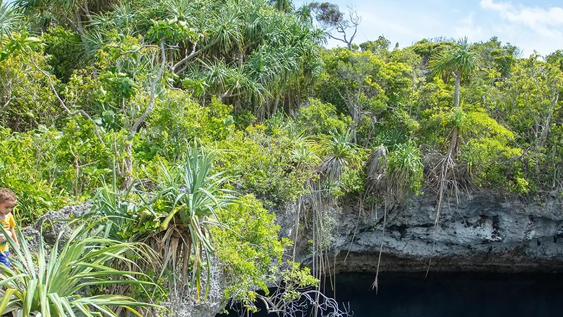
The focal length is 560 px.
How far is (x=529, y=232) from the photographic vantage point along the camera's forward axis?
14.8 meters

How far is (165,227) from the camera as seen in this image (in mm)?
4056

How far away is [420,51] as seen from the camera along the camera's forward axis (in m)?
19.5

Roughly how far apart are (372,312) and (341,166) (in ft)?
14.5

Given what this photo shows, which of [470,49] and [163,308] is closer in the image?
[163,308]

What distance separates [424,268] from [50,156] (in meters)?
12.2

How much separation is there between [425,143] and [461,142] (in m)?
0.80

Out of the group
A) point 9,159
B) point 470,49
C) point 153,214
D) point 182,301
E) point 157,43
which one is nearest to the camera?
point 153,214

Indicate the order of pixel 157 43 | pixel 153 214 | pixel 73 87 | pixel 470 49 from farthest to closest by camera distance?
pixel 470 49 > pixel 157 43 > pixel 73 87 > pixel 153 214

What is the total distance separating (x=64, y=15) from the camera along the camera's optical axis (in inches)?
578

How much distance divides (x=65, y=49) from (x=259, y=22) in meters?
4.75

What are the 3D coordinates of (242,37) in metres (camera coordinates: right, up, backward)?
(-1.02, 2.97, -14.44)

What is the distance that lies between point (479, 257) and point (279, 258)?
33.5 feet

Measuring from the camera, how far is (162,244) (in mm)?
4075

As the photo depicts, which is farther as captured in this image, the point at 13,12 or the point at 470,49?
the point at 470,49

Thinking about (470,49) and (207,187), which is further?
(470,49)

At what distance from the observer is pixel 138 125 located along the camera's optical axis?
8144 millimetres

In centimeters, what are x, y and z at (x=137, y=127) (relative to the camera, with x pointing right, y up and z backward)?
(-217, 45, -836)

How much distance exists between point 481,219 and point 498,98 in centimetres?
309

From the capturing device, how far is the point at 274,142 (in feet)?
35.1

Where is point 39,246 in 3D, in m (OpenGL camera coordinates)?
(-1.67, -0.60, -3.70)

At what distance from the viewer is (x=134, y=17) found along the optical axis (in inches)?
511

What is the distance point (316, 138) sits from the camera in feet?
40.9
